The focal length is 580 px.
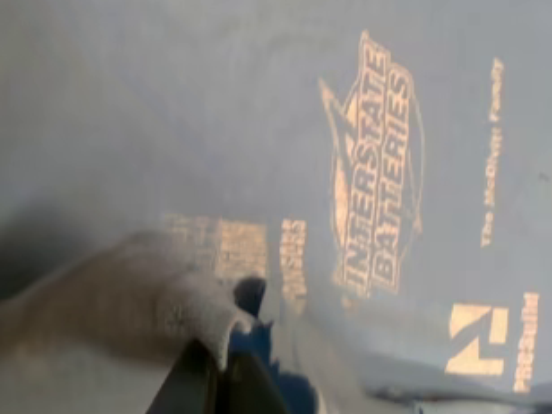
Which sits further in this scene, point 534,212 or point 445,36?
point 534,212

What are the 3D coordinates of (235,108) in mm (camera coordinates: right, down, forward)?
(-18, -42, 246)

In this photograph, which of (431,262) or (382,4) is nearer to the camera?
(382,4)

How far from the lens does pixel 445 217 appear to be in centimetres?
30.5

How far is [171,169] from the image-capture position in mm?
235

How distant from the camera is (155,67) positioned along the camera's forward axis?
0.747 feet

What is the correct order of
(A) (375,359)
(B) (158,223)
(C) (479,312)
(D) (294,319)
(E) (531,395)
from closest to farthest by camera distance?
1. (B) (158,223)
2. (D) (294,319)
3. (A) (375,359)
4. (C) (479,312)
5. (E) (531,395)

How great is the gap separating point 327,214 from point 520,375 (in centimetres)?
15.8

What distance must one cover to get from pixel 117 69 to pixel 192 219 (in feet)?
0.224

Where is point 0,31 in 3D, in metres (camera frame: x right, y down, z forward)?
(-0.100, -0.064, 0.199)

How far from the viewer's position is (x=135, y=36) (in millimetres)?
222

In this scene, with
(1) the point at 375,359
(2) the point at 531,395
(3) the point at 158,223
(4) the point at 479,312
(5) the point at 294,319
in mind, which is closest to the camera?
(3) the point at 158,223

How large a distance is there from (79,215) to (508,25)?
242 millimetres

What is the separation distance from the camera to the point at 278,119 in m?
0.255

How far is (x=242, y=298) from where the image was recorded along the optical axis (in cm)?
25.5

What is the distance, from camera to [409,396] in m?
0.304

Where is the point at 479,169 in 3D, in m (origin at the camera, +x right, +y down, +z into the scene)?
(0.105, -0.020, 0.313)

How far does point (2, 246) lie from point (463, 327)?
0.230 meters

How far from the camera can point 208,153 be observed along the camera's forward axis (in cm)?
24.2

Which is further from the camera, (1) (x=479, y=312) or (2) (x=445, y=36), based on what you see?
(1) (x=479, y=312)

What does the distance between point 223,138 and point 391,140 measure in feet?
0.288

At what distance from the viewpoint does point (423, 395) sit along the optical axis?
308 mm

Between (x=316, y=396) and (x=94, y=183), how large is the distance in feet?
0.450
